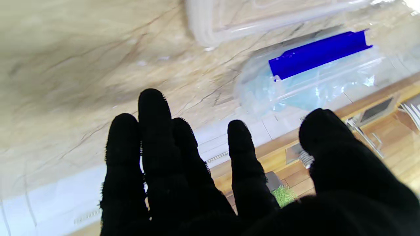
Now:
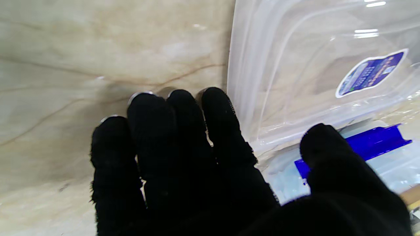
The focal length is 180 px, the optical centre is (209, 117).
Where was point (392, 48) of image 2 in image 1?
out of view
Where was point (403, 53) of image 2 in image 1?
out of view
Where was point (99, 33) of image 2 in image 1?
out of view
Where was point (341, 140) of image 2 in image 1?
on the gripper
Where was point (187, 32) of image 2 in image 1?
out of view
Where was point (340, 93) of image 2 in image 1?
out of view
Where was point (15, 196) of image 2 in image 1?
out of view
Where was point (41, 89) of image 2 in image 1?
out of view
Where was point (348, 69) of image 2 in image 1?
out of view
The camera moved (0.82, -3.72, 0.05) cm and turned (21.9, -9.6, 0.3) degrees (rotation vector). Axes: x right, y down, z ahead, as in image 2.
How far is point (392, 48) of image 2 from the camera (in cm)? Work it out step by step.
In image 1: out of view, so can't triangulate
Depth ≈ 14.1 cm
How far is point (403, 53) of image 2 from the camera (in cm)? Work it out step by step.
In image 1: out of view, so can't triangulate
Depth ≈ 15.1 cm
